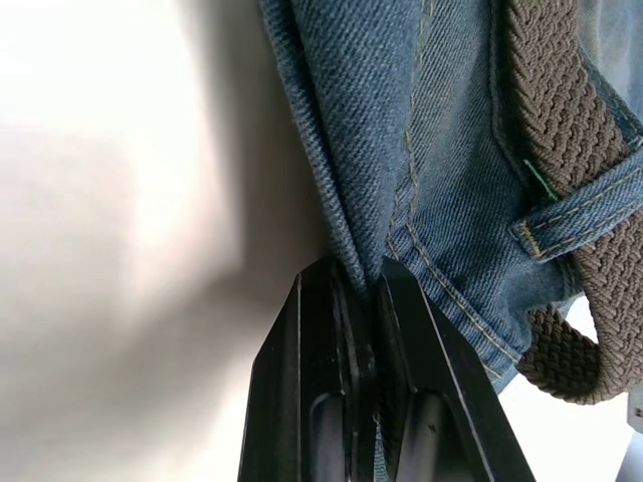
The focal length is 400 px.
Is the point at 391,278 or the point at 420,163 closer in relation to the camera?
the point at 391,278

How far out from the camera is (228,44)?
0.247ft

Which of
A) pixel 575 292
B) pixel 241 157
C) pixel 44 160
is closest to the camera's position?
pixel 44 160

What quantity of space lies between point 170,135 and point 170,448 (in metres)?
0.066

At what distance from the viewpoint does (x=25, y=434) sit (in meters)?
0.067

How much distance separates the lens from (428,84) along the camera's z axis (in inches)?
3.68

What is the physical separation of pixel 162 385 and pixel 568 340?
119 mm

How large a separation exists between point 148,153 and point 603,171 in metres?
0.104

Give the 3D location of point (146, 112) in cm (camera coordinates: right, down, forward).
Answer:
(-3.0, -2.2, 6.8)

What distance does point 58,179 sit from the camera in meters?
0.062

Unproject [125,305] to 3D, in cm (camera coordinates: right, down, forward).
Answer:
(-3.6, 1.3, 7.2)

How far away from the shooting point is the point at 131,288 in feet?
0.237

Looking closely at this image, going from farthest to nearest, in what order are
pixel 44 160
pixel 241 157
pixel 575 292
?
pixel 575 292
pixel 241 157
pixel 44 160

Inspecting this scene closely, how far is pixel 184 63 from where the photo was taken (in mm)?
71

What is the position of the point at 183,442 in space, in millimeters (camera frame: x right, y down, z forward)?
(-30, 45, 86)

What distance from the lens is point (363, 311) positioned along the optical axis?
2.83 inches

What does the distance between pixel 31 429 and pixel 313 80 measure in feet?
0.252

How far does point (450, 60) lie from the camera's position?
3.73 inches

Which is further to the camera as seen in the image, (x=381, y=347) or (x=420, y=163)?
(x=420, y=163)

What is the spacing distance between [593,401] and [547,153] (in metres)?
0.072

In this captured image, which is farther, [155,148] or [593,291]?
[593,291]

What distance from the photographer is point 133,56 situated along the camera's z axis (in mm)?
65
